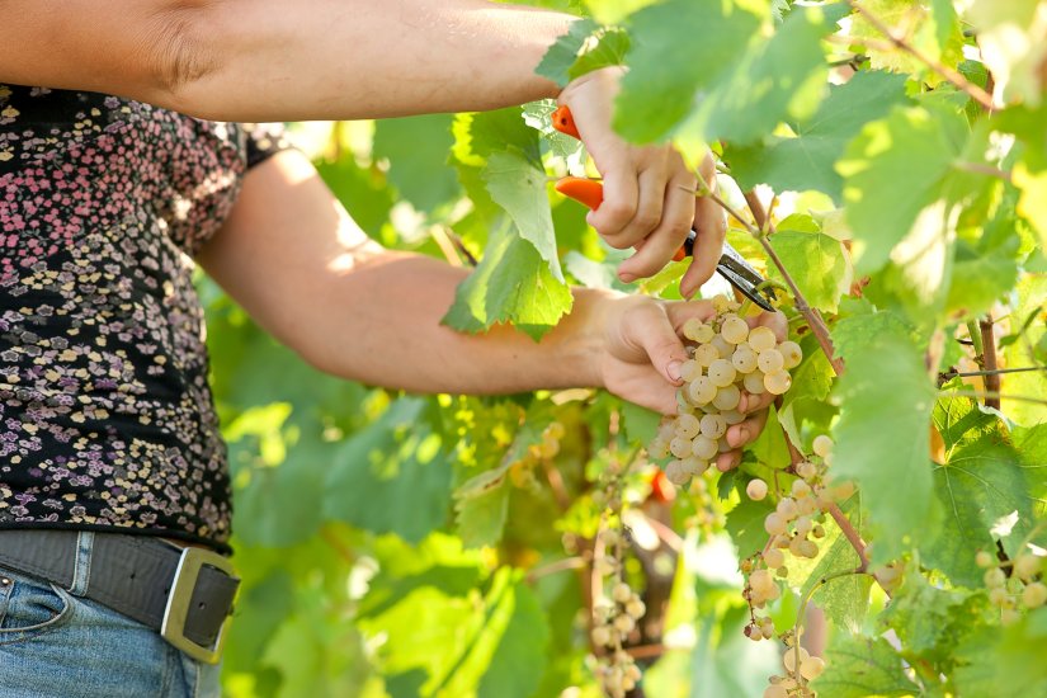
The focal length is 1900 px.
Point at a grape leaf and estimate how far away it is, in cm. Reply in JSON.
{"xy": [876, 457], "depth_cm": 93.5}
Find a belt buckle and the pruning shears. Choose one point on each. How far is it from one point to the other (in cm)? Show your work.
Belt buckle: at (185, 599), depth ~ 129.7 cm
Pruning shears: at (727, 258), depth ~ 120.2 cm
Difference across the image ~ 42.7 cm
Depth difference = 129.7 - 120.2 = 9.5 cm
Straight-line distance = sqrt(difference across the image**2 + depth difference**2) = sqrt(42.7**2 + 9.5**2) = 43.7 cm
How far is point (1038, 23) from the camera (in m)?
0.856
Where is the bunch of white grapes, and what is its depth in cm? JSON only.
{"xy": [791, 529], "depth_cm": 114.7}
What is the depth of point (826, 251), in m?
1.187
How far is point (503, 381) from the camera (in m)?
1.460
